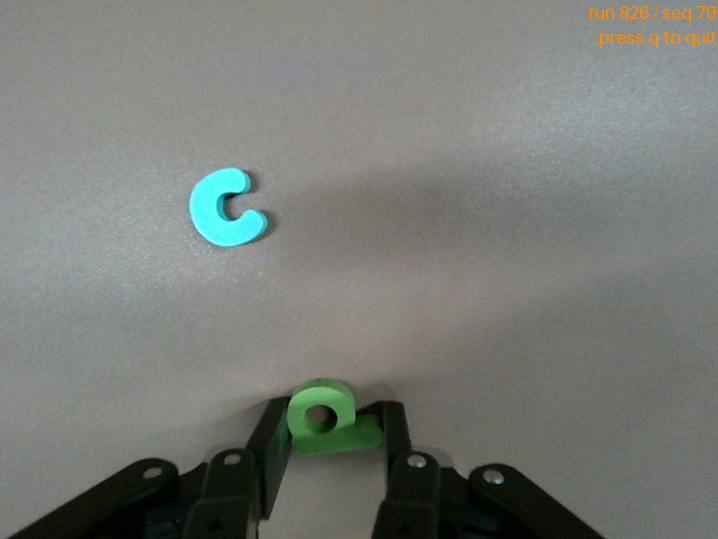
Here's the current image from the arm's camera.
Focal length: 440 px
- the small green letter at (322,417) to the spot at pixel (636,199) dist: 13.4 cm
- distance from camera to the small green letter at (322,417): 15.6 cm
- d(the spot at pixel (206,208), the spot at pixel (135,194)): 2.8 cm
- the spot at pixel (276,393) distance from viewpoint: 15.5 cm
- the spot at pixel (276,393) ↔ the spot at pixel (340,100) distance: 10.4 cm
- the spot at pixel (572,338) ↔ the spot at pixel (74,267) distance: 17.7 cm
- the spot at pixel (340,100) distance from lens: 14.4 cm
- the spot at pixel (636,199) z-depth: 15.0 cm
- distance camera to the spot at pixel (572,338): 15.5 cm
